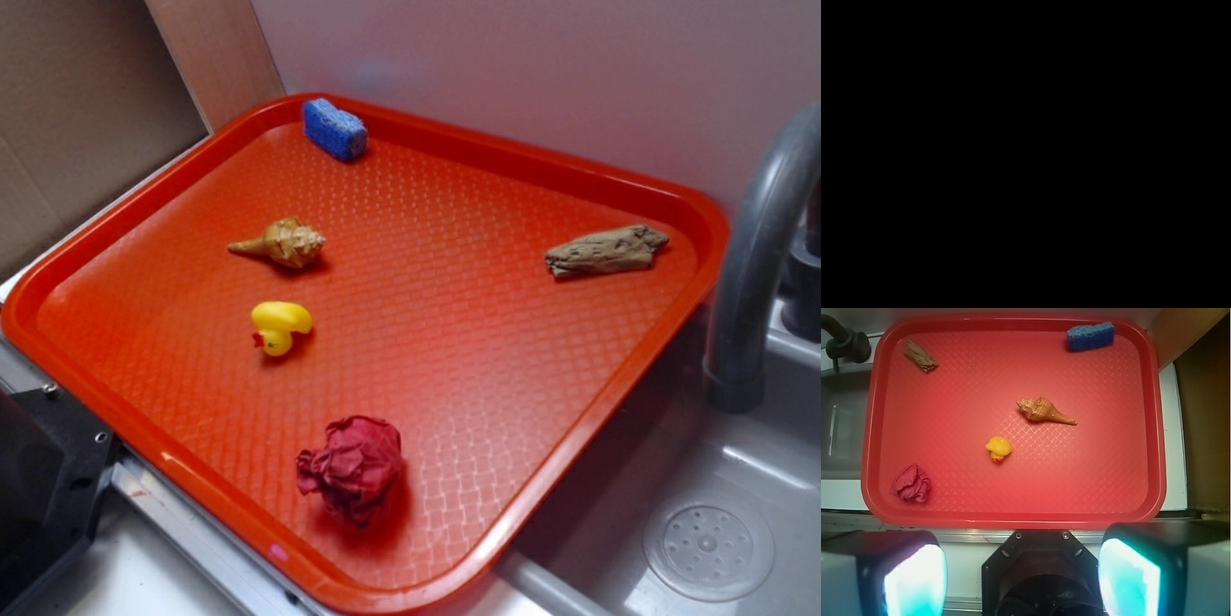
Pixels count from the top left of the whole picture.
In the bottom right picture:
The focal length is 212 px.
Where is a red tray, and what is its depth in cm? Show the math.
Location: (1013, 517)
Opposite edges: (866, 420), (1162, 423)
Apparent span = √((1162 − 866)² + (423 − 420)²) = 296 px
Actual span ≈ 42.7 cm
Distance from the camera = focal length × actual span / apparent span = 212 × 42.7 / 296 = 30.6 cm
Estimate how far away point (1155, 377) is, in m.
0.298
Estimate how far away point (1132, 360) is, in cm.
31.8
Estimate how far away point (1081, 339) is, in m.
0.304
